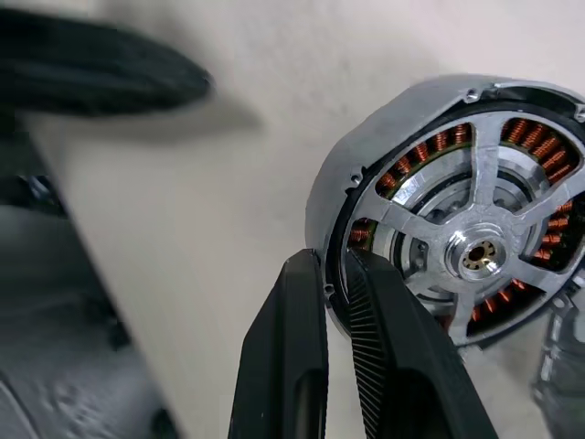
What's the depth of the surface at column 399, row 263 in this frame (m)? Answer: About 0.098 m
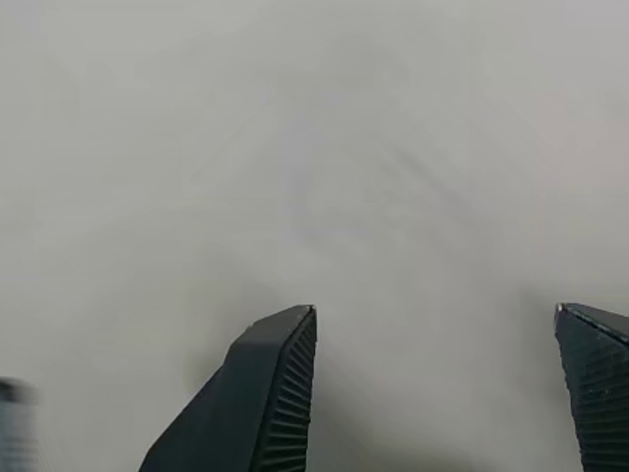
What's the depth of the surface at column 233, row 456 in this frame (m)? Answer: About 0.063 m
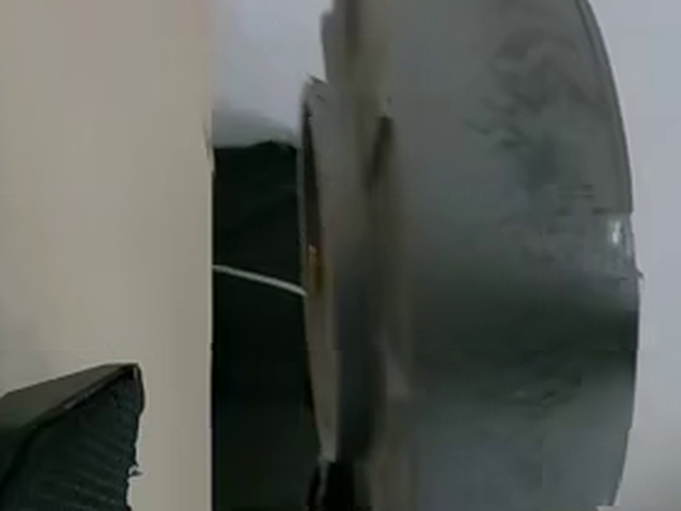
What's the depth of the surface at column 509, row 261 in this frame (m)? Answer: About 0.094 m
